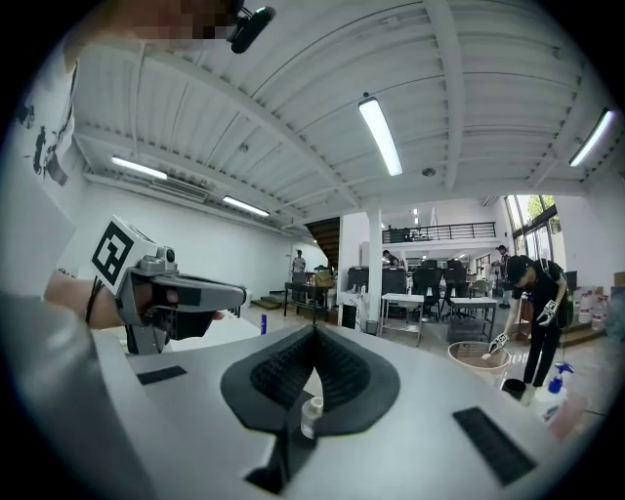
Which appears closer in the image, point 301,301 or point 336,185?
point 336,185

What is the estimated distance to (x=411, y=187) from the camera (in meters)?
2.748

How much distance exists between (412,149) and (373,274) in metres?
2.441

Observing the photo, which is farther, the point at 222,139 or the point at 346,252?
the point at 346,252

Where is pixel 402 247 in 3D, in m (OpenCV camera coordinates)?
(4.701, -0.166, 7.166)

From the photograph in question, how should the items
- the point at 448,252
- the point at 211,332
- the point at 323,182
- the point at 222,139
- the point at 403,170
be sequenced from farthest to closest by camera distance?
the point at 448,252 → the point at 323,182 → the point at 403,170 → the point at 222,139 → the point at 211,332

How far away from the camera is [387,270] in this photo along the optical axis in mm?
3105

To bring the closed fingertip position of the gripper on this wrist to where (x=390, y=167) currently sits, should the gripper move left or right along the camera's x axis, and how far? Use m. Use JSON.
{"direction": "right", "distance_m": 1.102}

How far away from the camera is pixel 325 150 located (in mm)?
2112

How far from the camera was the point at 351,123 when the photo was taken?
1561mm

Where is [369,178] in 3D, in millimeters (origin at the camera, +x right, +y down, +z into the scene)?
(1040, -1362, 2520)

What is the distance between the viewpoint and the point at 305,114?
4.861ft

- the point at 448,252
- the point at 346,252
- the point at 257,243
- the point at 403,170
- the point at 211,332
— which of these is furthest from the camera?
the point at 448,252

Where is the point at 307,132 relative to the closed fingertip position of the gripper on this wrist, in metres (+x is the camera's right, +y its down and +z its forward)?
(-0.093, -1.730, 1.658)

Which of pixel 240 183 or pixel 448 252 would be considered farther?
pixel 448 252

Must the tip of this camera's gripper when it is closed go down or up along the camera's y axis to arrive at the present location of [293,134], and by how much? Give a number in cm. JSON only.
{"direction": "up", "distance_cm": 170.3}

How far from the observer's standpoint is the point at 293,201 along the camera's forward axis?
341.0 centimetres

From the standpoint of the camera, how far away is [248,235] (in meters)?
4.961

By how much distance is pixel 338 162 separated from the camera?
235.7 centimetres

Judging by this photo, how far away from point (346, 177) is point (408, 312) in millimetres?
2958

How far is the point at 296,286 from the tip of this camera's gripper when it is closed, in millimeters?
3804

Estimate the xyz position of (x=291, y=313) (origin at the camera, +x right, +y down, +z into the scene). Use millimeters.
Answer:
(-647, 1807, 4001)

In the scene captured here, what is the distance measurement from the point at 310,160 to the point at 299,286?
2.873 metres

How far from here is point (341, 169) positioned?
99.87 inches

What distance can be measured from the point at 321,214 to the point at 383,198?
1708 millimetres

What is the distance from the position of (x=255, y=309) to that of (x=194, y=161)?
412.6 centimetres

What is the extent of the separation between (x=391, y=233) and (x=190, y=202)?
29.012ft
